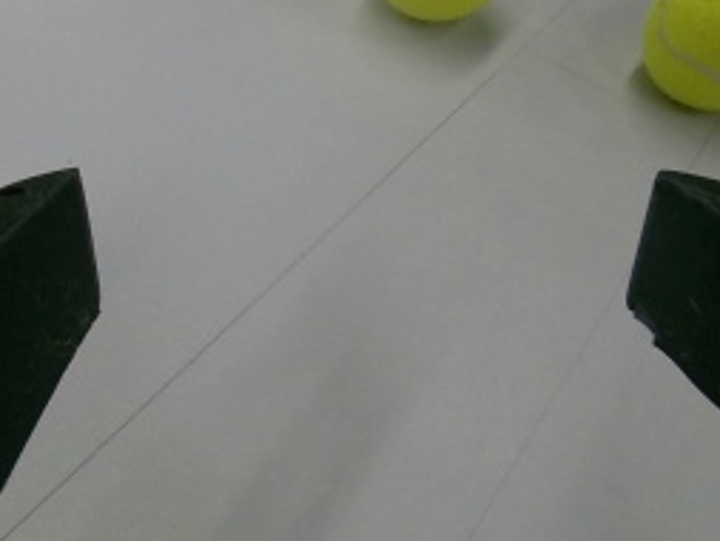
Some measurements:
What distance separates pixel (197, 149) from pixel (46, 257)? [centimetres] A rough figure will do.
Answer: Best guess: 16 centimetres.
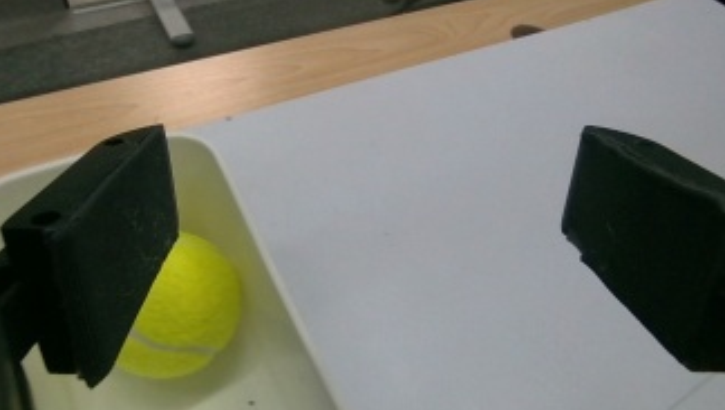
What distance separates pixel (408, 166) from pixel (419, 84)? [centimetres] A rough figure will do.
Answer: Best guess: 10 centimetres.
